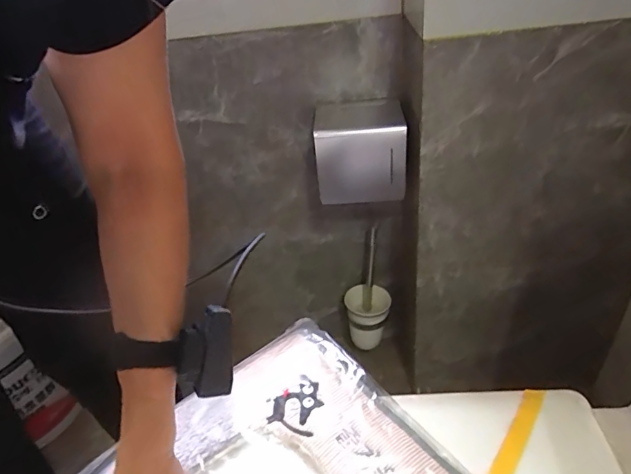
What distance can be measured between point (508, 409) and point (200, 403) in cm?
33.3

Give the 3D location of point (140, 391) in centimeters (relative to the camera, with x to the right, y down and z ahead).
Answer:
(-13.3, 11.7, 34.1)

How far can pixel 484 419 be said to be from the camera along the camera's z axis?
18.13 inches

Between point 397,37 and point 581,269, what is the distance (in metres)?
0.554

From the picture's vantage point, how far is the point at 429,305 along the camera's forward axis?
84.5 cm

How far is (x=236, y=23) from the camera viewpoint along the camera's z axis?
0.754 metres

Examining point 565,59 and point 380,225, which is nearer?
point 565,59

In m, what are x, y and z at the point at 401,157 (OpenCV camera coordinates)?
(0.142, -0.132, 0.741)

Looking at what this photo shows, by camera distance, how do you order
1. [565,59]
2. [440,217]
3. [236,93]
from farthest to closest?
[236,93] → [440,217] → [565,59]

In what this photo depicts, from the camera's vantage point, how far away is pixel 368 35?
2.449 ft

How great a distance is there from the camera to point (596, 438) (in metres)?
0.425

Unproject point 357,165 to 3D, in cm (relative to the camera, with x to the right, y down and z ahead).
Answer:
(7.3, -12.2, 76.9)

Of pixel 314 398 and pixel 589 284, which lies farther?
pixel 589 284

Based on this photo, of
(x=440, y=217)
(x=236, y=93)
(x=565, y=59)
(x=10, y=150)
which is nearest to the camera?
(x=10, y=150)

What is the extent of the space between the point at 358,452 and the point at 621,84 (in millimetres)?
577

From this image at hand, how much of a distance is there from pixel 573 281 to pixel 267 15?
2.471 ft

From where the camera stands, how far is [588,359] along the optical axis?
2.799ft

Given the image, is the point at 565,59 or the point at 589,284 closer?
the point at 565,59

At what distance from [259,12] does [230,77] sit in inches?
4.64

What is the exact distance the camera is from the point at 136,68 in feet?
0.964

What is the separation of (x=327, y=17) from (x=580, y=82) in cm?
39.4

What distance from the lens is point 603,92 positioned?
0.599m

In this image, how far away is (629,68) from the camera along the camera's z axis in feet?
1.938
